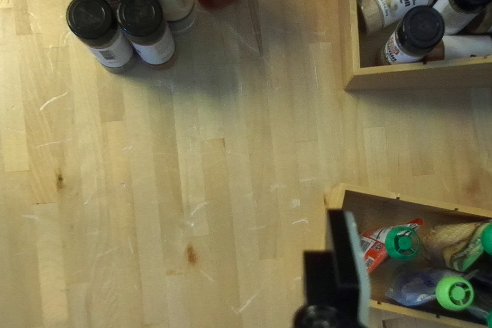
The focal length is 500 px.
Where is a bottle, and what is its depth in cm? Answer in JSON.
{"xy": [89, 17], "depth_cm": 47.8}
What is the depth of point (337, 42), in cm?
61.0
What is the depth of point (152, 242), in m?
0.59
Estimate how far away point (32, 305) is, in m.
0.57
